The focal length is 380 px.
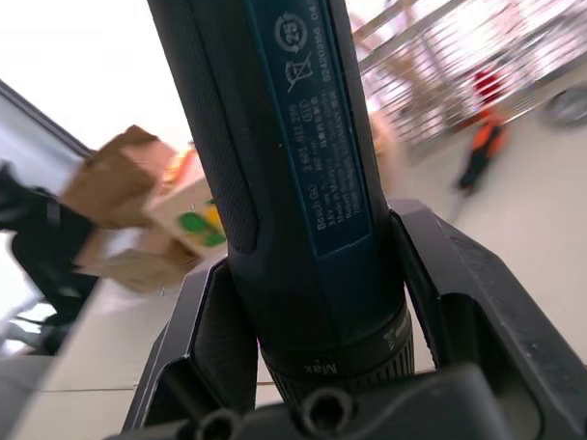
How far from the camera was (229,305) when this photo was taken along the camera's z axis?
77 millimetres

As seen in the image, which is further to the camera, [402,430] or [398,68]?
[398,68]

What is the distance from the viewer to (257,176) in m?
0.061

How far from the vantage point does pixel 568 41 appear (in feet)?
1.096

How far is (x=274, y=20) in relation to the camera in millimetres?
55

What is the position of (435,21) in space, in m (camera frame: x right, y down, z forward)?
(0.121, -0.169, 0.318)

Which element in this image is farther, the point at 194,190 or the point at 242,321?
the point at 194,190

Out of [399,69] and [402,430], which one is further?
[399,69]

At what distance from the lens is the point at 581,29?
32.5cm

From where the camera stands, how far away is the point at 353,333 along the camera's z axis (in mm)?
74

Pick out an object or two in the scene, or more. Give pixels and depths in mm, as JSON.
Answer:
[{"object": "long black cylinder", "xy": [288, 151], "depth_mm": 60}]

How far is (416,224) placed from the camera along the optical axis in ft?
0.237

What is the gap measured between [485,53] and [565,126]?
0.100 metres

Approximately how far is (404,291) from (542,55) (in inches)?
14.63

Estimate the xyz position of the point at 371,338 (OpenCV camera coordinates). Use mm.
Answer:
(16, 24, 76)

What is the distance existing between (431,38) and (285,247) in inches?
13.32

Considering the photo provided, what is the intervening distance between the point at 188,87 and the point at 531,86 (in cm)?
40.4

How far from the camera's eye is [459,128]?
15.71 inches
